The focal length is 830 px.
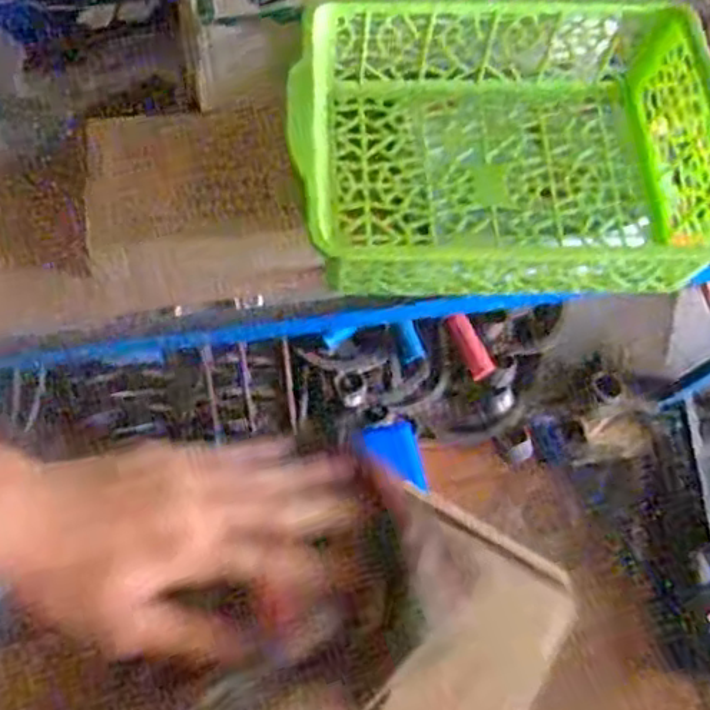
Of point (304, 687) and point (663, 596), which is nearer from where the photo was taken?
point (304, 687)

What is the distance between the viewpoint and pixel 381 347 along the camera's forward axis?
1212 millimetres

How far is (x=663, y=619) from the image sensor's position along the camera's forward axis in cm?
121.7

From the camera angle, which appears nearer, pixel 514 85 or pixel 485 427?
pixel 514 85

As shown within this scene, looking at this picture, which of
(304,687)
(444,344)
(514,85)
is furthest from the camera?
(444,344)

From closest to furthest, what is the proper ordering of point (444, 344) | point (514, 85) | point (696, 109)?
point (696, 109) → point (514, 85) → point (444, 344)

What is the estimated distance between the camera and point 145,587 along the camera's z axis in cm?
39.5

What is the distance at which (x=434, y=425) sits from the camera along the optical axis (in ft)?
4.029

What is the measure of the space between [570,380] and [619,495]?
0.189 meters

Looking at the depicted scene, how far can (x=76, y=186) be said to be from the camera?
27.70 inches

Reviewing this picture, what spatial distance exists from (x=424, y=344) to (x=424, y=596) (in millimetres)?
833

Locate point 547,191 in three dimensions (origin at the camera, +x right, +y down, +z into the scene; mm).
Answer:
(146, -125, 641)

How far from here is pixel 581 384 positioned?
121.8cm

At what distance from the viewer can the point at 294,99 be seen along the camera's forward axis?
565 mm

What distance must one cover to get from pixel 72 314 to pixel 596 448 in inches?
32.59

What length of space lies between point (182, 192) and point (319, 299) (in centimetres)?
14.8

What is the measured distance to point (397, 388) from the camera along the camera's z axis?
121.9 centimetres

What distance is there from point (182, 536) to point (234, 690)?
78 millimetres

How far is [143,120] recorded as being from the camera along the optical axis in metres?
0.707

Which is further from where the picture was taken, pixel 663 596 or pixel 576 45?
pixel 663 596

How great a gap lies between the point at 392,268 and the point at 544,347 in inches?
28.49

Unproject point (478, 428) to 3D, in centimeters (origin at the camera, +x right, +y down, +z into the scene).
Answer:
(17.9, 10.7, 122.8)

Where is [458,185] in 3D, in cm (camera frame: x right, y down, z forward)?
(7.8, -12.9, 63.5)
